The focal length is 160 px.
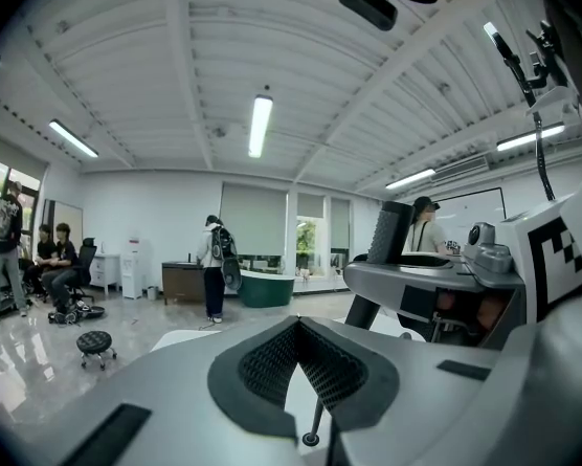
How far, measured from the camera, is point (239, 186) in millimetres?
3554

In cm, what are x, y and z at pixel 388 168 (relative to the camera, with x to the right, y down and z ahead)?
(195.3, -132.7, 275.1)

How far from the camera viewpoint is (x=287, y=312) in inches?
100.60

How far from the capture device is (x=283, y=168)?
347.6cm

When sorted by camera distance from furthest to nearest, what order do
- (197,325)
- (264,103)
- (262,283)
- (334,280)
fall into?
(334,280)
(262,283)
(197,325)
(264,103)

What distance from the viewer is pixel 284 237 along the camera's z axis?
380.8cm

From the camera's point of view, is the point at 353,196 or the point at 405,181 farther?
the point at 353,196

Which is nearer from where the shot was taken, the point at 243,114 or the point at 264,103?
the point at 264,103

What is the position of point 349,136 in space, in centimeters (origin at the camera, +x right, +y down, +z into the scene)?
(93.8, -159.2, 228.6)

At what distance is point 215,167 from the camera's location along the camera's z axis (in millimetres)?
3085

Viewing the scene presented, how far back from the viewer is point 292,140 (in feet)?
8.246

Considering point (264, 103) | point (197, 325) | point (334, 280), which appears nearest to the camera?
point (264, 103)

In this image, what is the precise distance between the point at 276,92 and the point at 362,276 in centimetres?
226.2

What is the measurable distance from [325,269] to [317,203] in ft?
5.697

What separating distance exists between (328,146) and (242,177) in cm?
212.9

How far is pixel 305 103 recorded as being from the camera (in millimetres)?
1711

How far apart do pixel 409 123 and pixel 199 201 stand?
162.13 inches

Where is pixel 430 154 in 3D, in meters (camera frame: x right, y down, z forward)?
(2.421, -1.408, 2.046)

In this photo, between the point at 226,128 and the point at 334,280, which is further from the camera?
the point at 334,280

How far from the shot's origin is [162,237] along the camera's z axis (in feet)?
9.391

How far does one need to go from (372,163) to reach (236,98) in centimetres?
277.5

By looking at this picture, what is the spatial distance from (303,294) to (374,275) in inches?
150.58

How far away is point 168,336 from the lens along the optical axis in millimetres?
636
